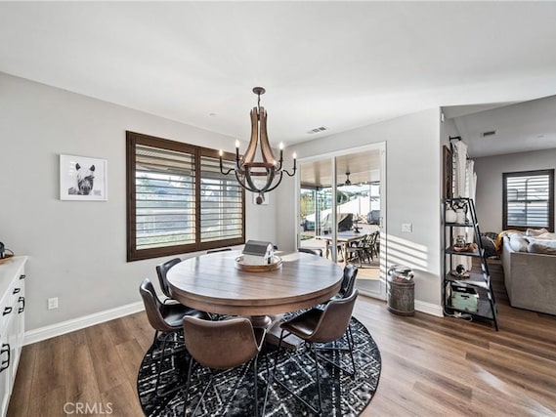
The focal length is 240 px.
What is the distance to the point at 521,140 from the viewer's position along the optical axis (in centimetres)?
504

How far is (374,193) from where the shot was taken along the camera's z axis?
3.82 metres

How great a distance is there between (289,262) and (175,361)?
4.56ft

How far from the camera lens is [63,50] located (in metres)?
2.16

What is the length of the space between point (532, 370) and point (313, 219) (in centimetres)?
338

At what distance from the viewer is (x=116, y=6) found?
166cm

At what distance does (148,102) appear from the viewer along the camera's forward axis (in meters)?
3.16

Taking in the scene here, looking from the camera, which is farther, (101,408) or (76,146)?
(76,146)

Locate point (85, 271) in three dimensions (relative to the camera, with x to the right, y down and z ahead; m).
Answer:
(-2.29, 0.76, 3.00)

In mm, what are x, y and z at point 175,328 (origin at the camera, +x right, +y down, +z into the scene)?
(-774, 918, 1881)

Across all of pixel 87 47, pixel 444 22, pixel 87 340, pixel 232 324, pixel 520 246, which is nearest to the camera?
pixel 232 324

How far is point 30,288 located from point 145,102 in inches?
95.8

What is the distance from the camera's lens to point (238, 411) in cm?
167

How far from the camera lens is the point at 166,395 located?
1.84 meters

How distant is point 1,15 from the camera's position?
70.4 inches

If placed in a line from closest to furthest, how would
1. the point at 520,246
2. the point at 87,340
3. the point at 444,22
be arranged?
1. the point at 444,22
2. the point at 87,340
3. the point at 520,246

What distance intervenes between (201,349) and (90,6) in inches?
91.8

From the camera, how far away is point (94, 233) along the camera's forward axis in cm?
306

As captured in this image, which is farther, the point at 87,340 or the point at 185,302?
the point at 87,340

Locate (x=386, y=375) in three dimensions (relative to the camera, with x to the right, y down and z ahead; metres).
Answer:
(0.91, 1.40, 1.97)

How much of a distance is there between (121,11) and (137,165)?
2.07 metres

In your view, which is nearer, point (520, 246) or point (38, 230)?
point (38, 230)

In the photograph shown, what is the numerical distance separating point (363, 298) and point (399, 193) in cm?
171
